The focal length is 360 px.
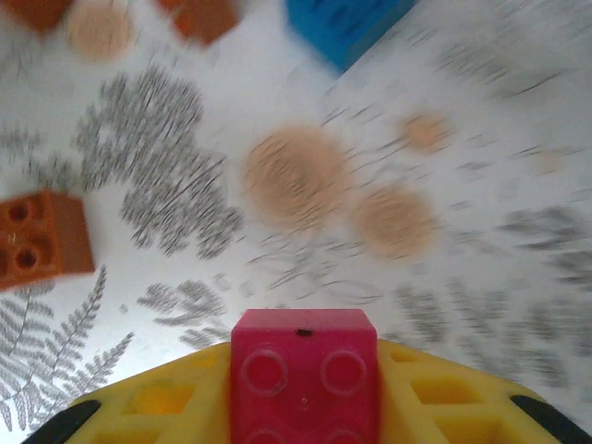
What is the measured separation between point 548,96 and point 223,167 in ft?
0.435

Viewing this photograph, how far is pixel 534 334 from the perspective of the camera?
13.3cm

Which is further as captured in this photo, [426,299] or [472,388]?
[426,299]

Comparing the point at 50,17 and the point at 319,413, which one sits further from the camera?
the point at 50,17

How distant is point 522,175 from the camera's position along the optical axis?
14.0 cm

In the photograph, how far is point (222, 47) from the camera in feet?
0.491

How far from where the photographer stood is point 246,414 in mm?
75

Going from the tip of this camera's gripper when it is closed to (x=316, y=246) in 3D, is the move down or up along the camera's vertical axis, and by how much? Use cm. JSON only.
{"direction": "up", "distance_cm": 2.6}

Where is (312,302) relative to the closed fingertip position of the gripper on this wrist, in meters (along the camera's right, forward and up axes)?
(0.004, 0.044, 0.005)

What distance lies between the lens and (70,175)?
146 mm

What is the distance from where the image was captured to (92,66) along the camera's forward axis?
151 mm

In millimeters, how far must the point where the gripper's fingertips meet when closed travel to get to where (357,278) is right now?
51

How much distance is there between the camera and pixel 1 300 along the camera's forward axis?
14.2cm

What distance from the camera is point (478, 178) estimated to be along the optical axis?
0.459ft

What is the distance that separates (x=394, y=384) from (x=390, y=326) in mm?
70

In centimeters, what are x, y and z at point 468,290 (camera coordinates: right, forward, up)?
(6.4, 13.6, -2.6)

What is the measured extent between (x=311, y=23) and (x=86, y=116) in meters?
0.099

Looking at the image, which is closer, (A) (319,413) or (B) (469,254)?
(A) (319,413)

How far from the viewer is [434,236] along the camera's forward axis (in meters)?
0.138

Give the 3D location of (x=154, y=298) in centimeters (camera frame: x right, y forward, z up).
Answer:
(-5.6, 14.0, -3.0)

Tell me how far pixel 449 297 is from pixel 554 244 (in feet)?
0.149

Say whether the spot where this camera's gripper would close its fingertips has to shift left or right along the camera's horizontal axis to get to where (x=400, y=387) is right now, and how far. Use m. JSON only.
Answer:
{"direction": "right", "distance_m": 0.018}

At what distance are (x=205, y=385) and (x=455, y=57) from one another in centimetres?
14.9

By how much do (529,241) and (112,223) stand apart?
6.42 inches

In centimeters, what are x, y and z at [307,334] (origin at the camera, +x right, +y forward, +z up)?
(0.2, 7.7, -2.4)
